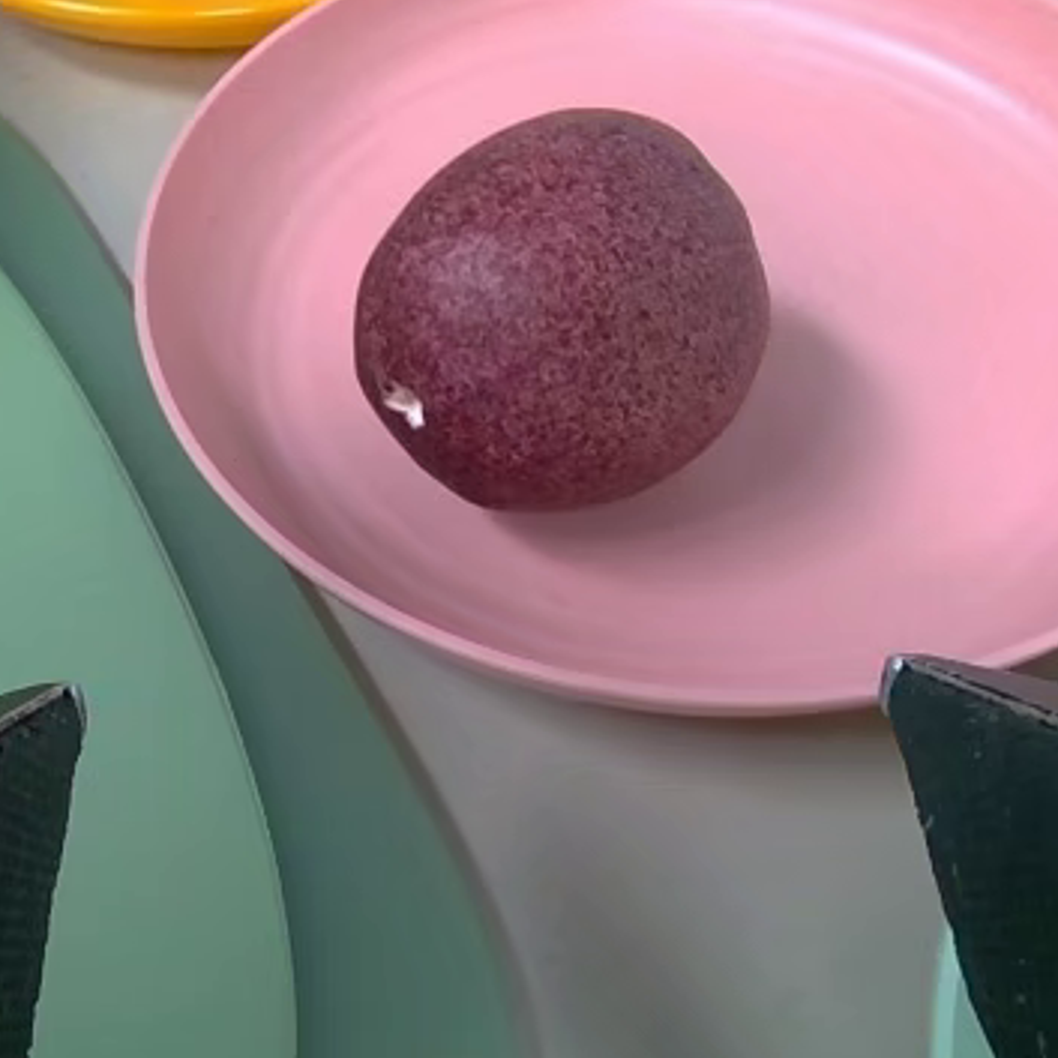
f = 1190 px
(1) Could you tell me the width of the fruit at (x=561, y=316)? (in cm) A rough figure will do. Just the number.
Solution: 6
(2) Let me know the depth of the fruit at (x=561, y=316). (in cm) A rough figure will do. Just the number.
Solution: 16
